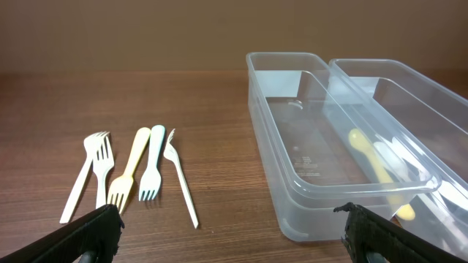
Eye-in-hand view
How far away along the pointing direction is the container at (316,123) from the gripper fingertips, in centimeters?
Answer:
31.8cm
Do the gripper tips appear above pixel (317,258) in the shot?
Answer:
Yes
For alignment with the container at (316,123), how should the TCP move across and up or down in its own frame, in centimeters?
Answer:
Right 14.6cm, down 10.2cm
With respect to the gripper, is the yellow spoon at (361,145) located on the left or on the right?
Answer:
Right
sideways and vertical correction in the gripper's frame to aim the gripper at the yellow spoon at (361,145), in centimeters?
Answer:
Right 17.6cm, down 8.7cm
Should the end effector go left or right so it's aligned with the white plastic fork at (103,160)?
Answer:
Left
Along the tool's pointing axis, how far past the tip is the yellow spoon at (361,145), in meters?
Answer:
0.215m
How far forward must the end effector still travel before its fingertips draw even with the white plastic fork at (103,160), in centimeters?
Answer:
20.8cm
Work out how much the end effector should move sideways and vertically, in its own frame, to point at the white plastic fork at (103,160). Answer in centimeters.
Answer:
Left 18.3cm, down 10.8cm
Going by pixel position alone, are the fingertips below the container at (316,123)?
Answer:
Yes
